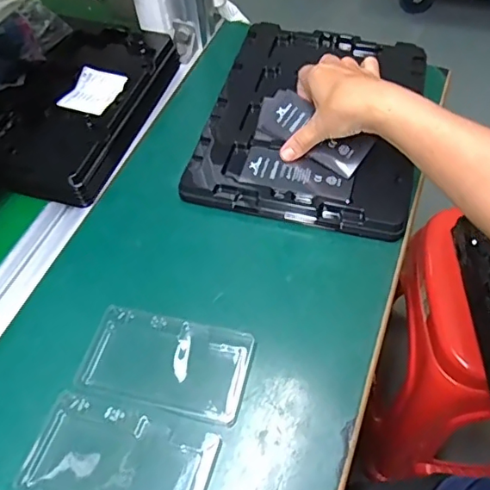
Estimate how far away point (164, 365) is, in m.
0.429
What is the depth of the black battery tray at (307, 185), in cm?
58.7
